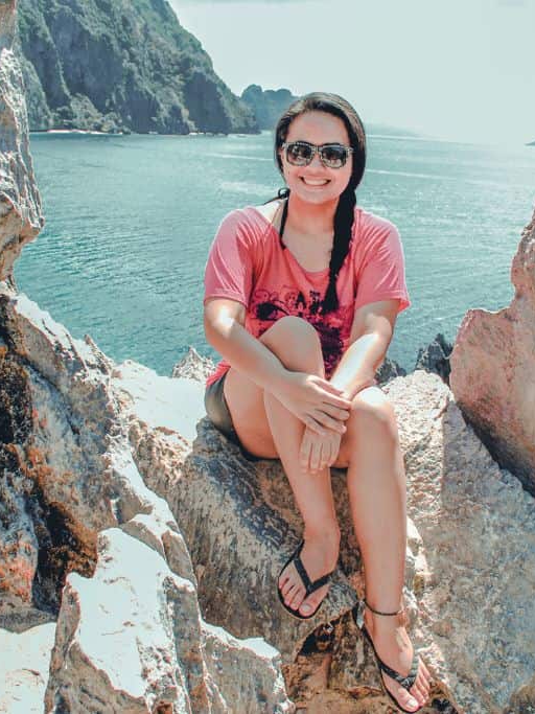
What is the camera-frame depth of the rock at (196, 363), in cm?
495.7
